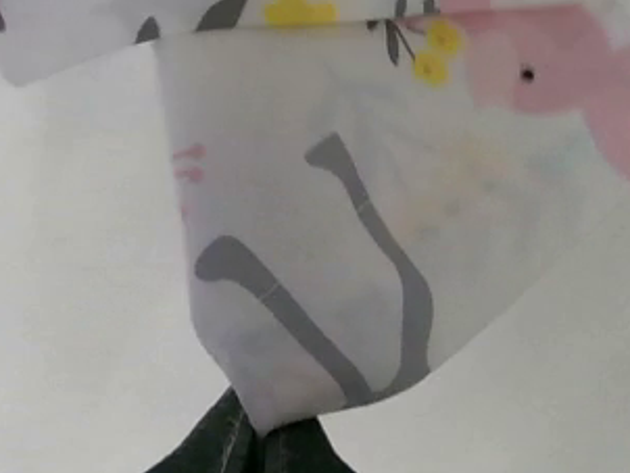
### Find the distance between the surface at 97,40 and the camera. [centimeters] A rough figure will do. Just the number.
19

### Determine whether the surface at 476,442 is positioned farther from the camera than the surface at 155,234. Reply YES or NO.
YES

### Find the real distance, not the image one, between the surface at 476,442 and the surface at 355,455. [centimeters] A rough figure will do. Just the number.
4

